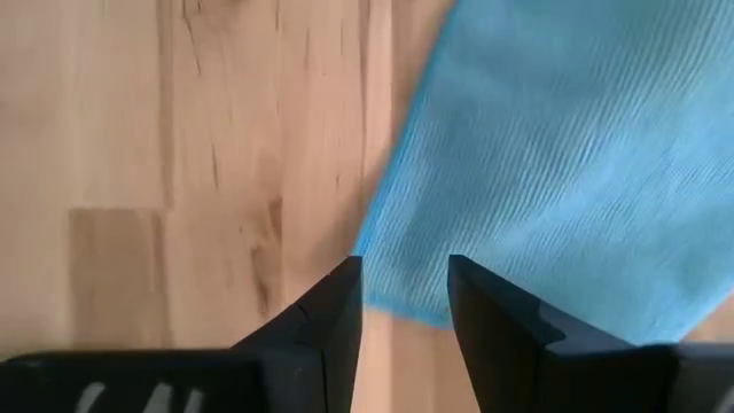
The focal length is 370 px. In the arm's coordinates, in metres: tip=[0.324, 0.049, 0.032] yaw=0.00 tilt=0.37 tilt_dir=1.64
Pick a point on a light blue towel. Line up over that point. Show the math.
Light blue towel: at (559, 178)
Where the gripper would land: (401, 254)
Gap right in the picture ≈ 0.061 m
Gap up in the picture ≈ 0.030 m
Picture right, in the arm's axes = (cos(yaw), sin(yaw)) = (cos(0.00), sin(0.00)) = (1.000, 0.000)
Picture up, in the arm's axes = (-sin(yaw), cos(yaw)) = (0.000, 1.000)
Move = gap right × picture right + gap up × picture up = 0.061 × (1.000, 0.000) + 0.030 × (0.000, 1.000) = (0.061, 0.030) m
Goal = tip + move = (0.324, 0.049) + (0.061, 0.030) = (0.385, 0.079) m
Length of the move = √(0.061² + 0.030²) = 0.068 m
Lined up before moving (within 0.02 m)? 0.068 ≥ 0.02, so no
